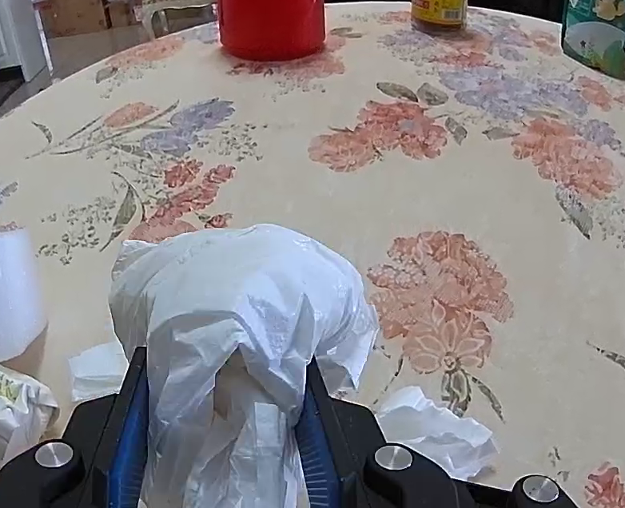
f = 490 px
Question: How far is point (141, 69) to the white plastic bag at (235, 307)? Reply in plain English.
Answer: About 56.0 centimetres apart.

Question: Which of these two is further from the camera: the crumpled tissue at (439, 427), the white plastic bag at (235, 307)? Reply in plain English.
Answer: That would be the crumpled tissue.

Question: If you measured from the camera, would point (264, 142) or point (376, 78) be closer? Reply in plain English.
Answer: It looks like point (264, 142) is nearer.

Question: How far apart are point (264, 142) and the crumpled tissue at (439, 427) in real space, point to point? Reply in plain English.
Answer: 30.3 centimetres

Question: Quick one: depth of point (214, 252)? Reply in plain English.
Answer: 11.3 centimetres or so.

